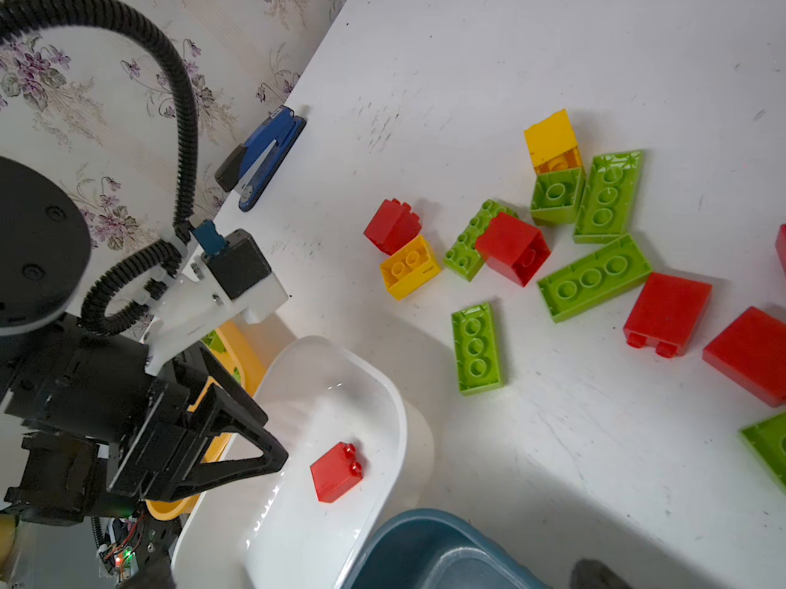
Q1. Setting something down next to the red lego near (759, 352) but not between the red lego near (759, 352) and the hollow yellow brick near (408, 269), which side of the red lego near (759, 352) should it go, left or right?
A1. right

Q2. Placing cropped thumbnails of the hollow yellow brick near (408, 269) and the red lego near (759, 352) side by side in their original left-to-right order, which would be at the left end, the red lego near (759, 352) or the hollow yellow brick near (408, 269)?
A2. the hollow yellow brick

